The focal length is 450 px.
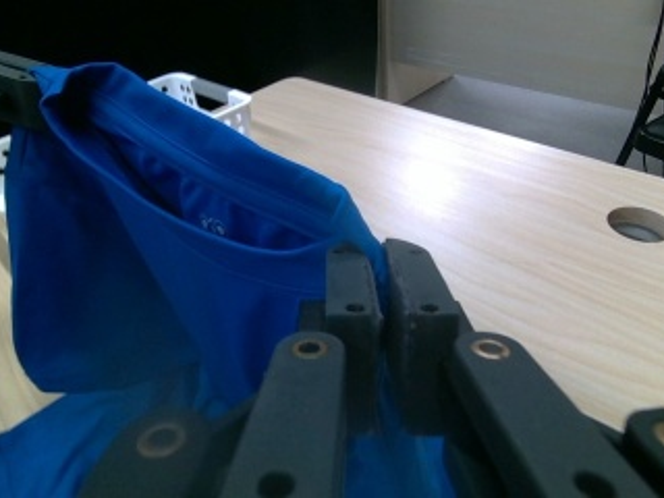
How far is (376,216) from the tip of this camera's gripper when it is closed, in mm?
319

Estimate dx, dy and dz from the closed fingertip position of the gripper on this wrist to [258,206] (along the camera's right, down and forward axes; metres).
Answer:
(-0.031, -0.019, 0.019)

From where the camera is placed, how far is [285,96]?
2.214 ft

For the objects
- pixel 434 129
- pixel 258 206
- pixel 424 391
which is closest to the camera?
pixel 424 391

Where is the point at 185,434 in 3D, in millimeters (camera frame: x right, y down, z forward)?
(-17, 22, 53)

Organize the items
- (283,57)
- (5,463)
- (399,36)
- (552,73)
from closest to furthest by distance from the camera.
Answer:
(5,463), (283,57), (552,73), (399,36)

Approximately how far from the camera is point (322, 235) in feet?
0.40

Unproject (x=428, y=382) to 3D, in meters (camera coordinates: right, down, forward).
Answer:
(0.017, 0.023, 0.077)

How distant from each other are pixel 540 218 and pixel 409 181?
132 mm

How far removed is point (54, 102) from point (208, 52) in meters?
1.02

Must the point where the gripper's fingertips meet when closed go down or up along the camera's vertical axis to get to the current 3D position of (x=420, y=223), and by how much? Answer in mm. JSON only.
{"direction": "up", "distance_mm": 30}

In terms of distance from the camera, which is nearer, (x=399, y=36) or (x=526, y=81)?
(x=526, y=81)

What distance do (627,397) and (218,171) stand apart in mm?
274

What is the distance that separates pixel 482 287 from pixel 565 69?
1.37 m

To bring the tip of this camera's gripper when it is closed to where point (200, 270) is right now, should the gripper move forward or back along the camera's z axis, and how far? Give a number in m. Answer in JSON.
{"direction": "forward", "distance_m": 0.042}

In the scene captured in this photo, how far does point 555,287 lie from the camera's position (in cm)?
33.9

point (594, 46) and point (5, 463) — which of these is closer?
point (5, 463)

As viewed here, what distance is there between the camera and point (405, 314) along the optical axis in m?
0.08

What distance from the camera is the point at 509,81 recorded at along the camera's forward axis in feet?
5.22

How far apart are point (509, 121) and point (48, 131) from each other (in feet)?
6.01

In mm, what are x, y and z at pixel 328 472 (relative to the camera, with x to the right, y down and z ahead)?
(0, 22, 44)

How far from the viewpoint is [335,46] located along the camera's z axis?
1379mm

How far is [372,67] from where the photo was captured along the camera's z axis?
1567mm

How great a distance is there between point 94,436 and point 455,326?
0.28 m

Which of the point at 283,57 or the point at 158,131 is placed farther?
the point at 283,57

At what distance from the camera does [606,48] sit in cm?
128.9

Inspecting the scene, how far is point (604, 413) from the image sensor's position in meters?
0.26
